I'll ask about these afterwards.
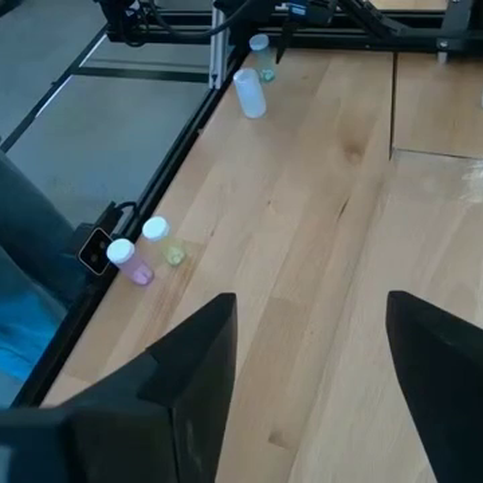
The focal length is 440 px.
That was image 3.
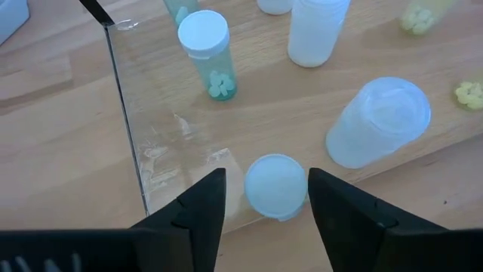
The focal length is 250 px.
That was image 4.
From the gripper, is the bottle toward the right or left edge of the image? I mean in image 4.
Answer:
Right.
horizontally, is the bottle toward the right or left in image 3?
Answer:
Left.
